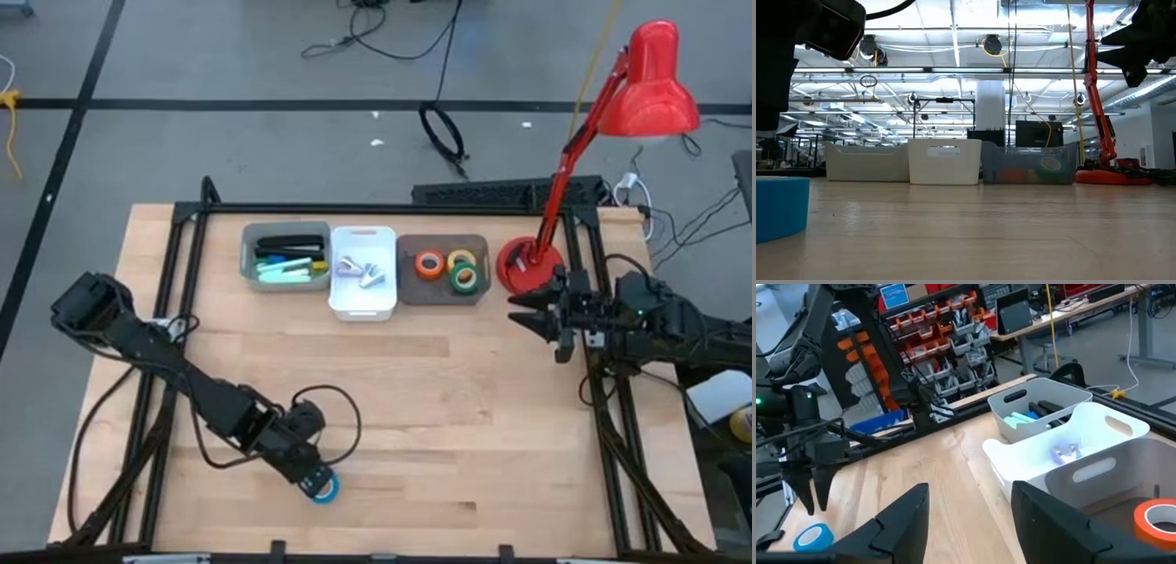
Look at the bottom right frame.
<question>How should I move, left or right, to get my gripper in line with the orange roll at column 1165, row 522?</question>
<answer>right</answer>
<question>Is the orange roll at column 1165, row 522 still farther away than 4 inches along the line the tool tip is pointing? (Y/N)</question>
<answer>Y</answer>
